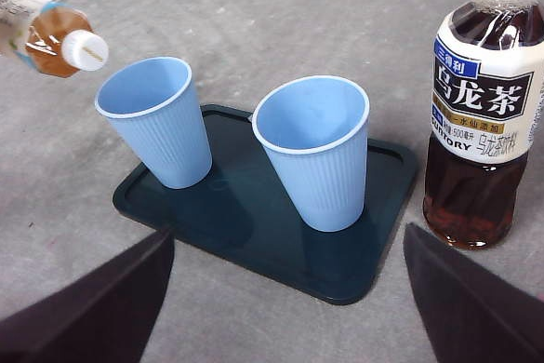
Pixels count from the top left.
<question>If the bottle located at (497, 46) gets towed away from the middle of the image, which side goes first, left or right?
A) left
B) right</question>
<answer>B) right</answer>
<question>During a right-to-left gripper sweep in the camera's view, is the bottle located at (497, 46) reached before or after the gripper's present spot?
A) after
B) before</question>
<answer>B) before</answer>
